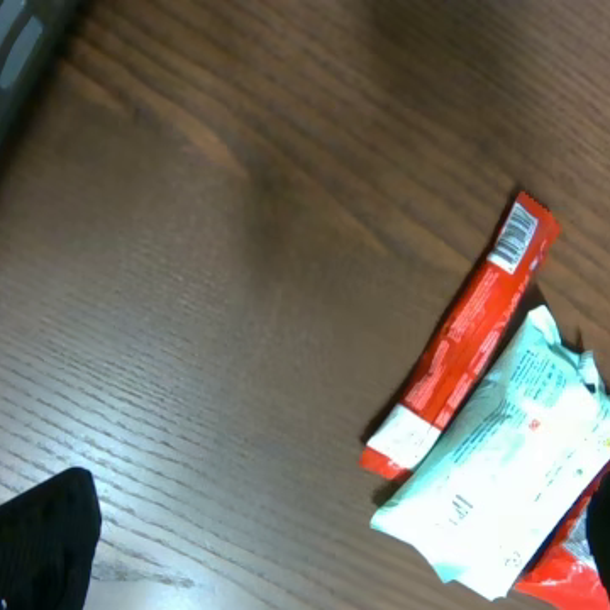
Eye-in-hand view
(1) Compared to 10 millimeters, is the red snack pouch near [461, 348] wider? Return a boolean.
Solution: True
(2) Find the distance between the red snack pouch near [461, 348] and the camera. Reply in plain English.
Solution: In this image, the depth of the red snack pouch near [461, 348] is roughly 0.268 meters.
